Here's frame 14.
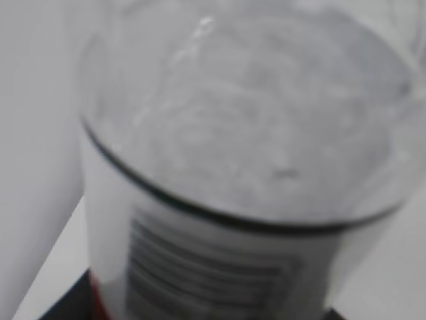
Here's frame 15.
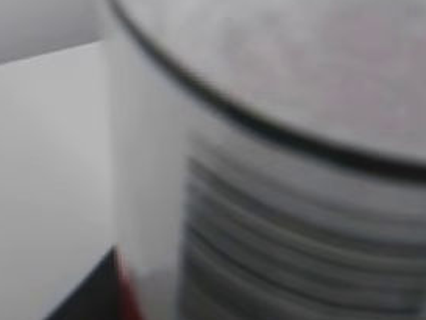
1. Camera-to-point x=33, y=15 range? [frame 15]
About 36.7 cm
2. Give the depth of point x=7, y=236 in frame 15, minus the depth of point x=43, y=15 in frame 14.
-5.0 cm
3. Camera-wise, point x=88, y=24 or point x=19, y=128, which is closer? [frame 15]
Point x=19, y=128
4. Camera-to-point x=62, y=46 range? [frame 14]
About 34.7 cm
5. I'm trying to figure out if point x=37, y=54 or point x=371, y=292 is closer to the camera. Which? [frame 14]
Point x=371, y=292
